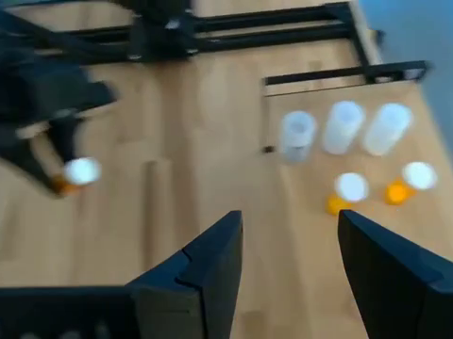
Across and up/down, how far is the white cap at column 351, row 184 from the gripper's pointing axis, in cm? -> 6.3 cm to the right, 5.0 cm down
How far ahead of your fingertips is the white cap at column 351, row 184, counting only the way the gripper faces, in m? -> 0.151 m
